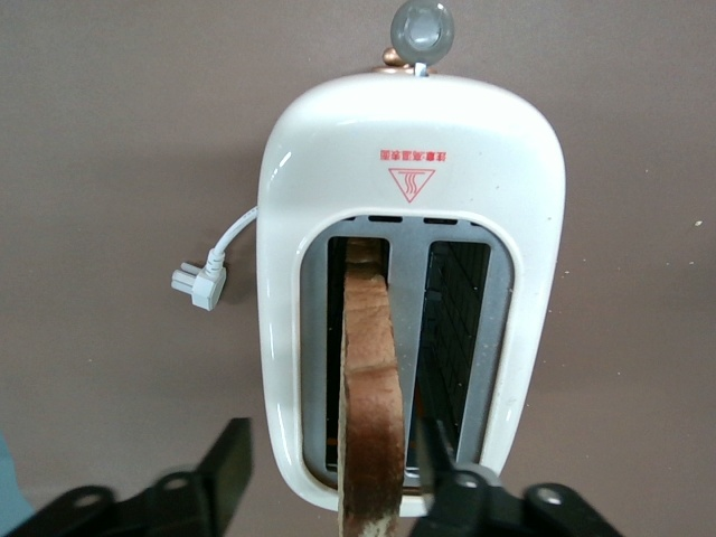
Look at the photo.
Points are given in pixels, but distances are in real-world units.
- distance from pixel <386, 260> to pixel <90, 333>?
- 12.6 in
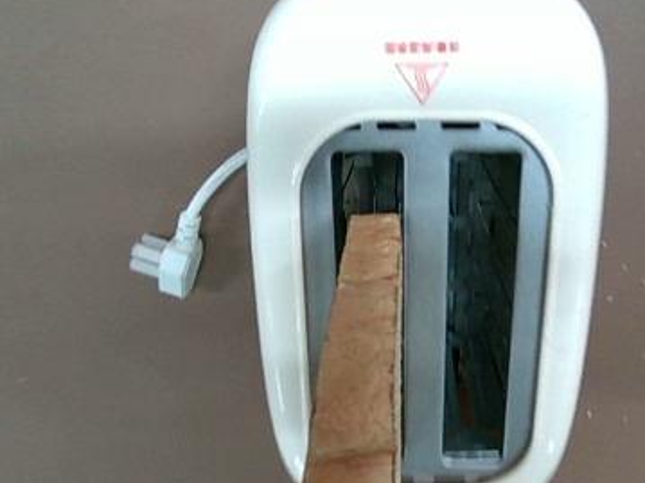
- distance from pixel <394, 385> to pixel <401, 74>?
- 4.4 in
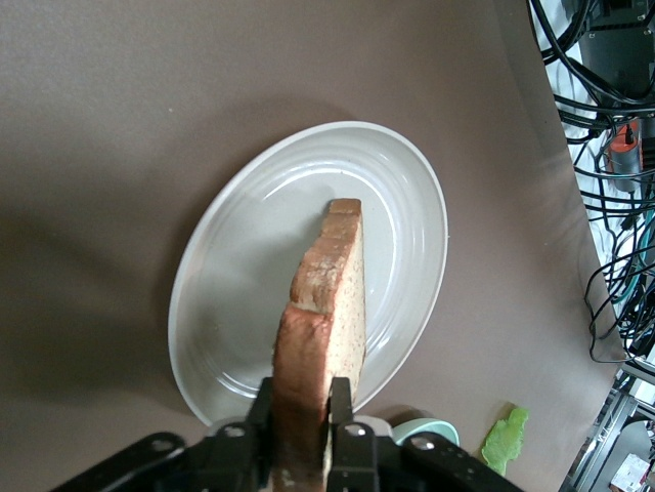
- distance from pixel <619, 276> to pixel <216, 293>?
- 31.7 in
